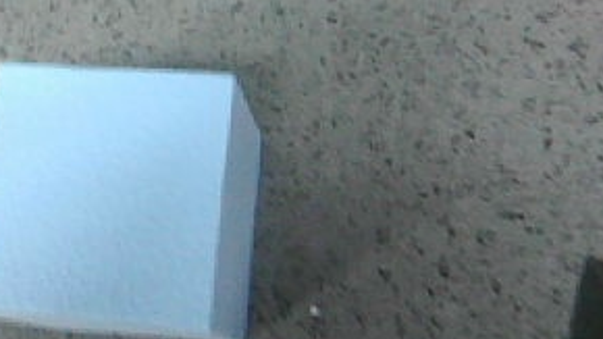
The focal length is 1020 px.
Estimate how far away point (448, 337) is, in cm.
27.2
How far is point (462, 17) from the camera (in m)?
0.296
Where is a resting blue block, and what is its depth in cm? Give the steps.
Position in the image: (117, 184)
Edge pixels: (101, 331), (124, 70)
Size in pixels = sqrt((124 - 101)^2 + (331 - 70)^2) = 262 px
Physical size ≈ 6.1 cm
Distance = focal length * physical size / size in pixels = 1020 * 6.1 / 262 = 23.7 cm
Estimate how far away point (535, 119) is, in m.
0.284
